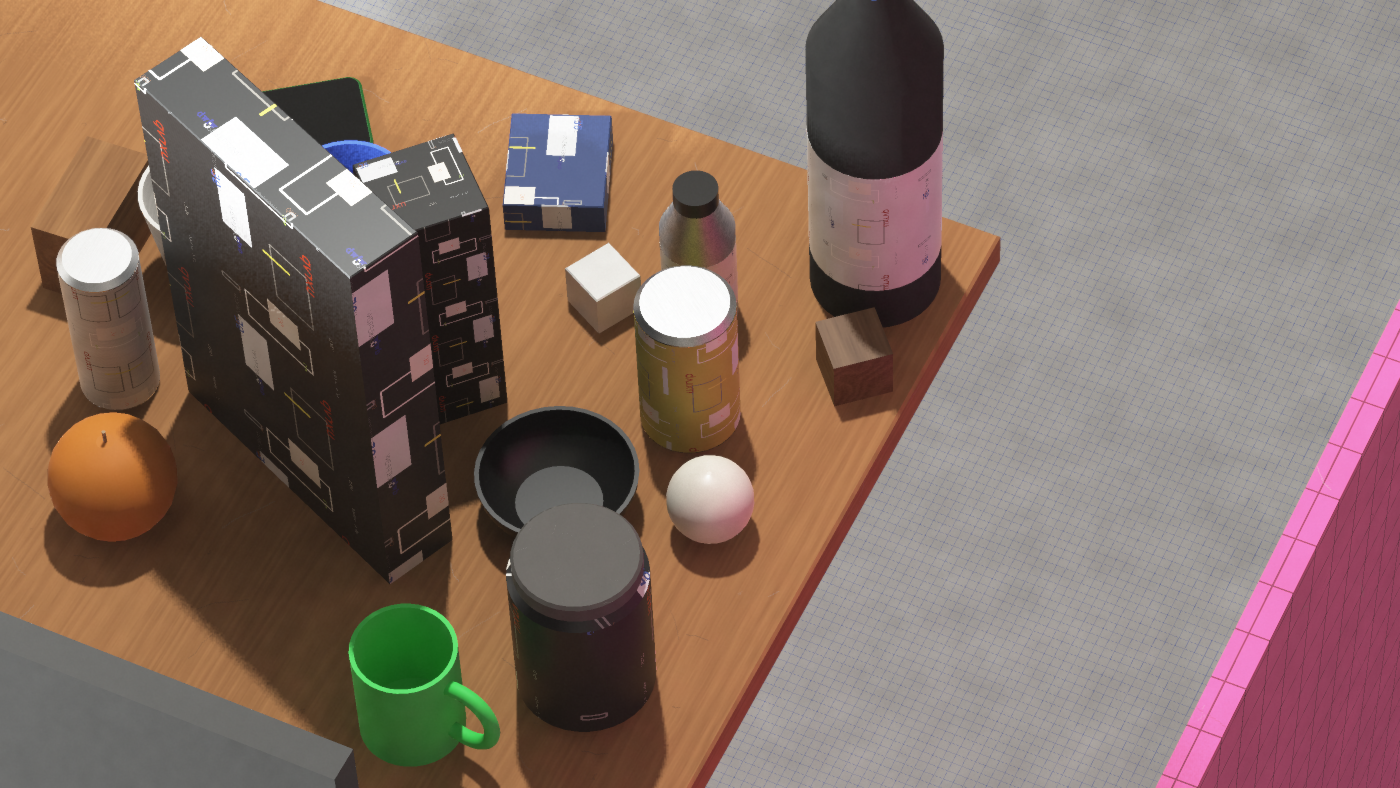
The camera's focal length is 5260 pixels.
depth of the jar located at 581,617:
321 cm
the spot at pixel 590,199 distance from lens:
353 cm
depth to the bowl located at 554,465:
343 cm
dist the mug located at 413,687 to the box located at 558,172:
41 cm
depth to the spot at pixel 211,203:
324 cm
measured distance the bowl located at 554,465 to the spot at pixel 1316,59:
156 cm
